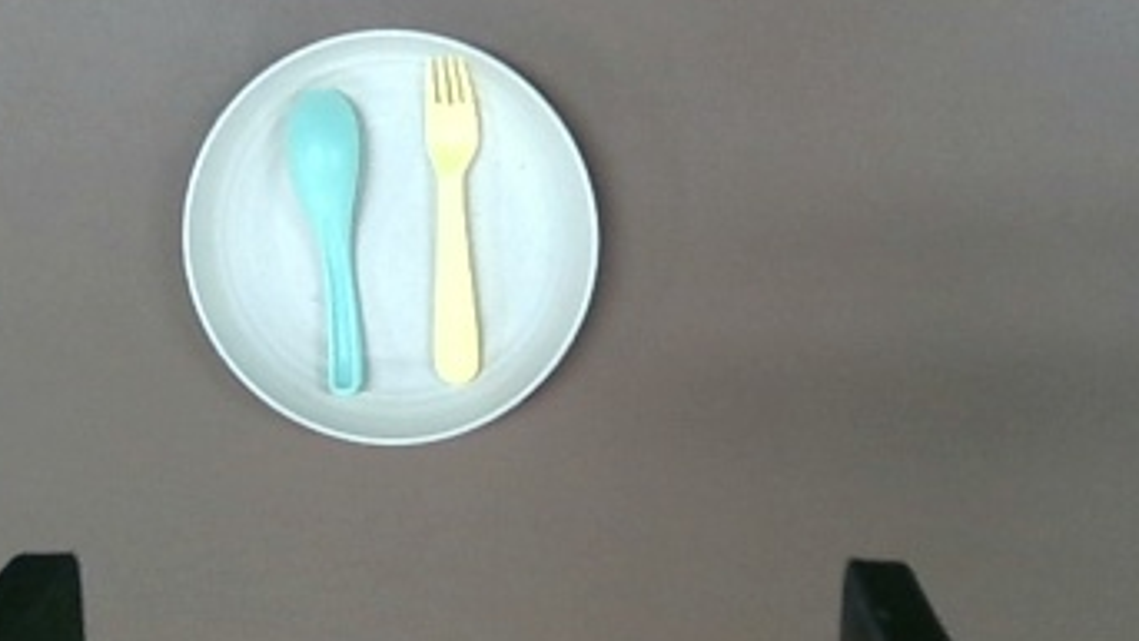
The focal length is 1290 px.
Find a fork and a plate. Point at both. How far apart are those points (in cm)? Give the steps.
Fork: at (449, 91), depth ≈ 62.5 cm
Plate: at (250, 250), depth ≈ 63.6 cm
Offset across the image ≈ 12.6 cm
Depth offset = 63.6 − 62.5 = 1.1 cm
Total distance = √(offset across the image² + depth offset²) = √(12.6² + 1.1²) = 12.6 cm
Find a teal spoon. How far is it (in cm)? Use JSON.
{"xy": [323, 144], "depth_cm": 61.9}
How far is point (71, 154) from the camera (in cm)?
63.9
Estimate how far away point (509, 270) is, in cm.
63.2
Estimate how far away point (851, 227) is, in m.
0.63
